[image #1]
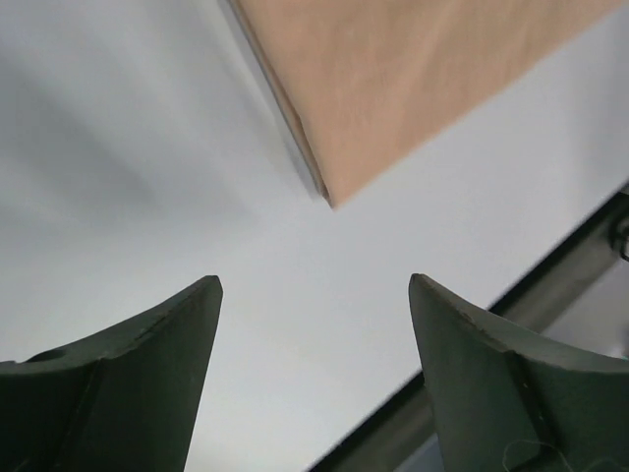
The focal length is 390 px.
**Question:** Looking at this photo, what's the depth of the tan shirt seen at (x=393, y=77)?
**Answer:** About 19.6cm from the camera.

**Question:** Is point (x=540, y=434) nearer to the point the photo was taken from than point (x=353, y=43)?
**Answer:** yes

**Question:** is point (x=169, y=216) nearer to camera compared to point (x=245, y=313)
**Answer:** yes

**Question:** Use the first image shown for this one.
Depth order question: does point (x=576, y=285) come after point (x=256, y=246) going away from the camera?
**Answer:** yes

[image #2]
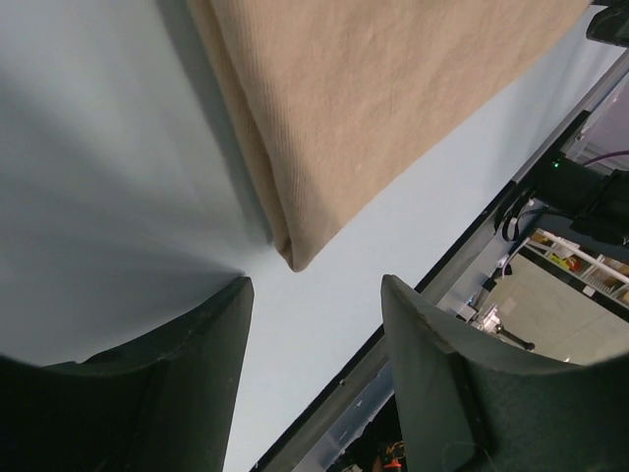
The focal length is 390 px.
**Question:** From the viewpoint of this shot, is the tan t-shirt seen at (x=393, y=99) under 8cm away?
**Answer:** no

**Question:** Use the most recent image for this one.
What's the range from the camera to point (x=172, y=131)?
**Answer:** Roughly 8.7cm from the viewpoint.

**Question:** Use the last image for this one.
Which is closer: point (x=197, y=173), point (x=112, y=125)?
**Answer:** That would be point (x=112, y=125).

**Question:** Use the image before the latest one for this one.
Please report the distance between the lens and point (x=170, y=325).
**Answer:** It's about 9.9cm away.

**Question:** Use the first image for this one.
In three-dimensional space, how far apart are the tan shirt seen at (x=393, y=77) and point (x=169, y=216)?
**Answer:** ~13.1cm

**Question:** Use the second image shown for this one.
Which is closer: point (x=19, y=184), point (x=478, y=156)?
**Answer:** I'd say point (x=19, y=184).

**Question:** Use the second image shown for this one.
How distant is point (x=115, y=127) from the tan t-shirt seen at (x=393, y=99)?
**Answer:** That's roughly 9.0cm.

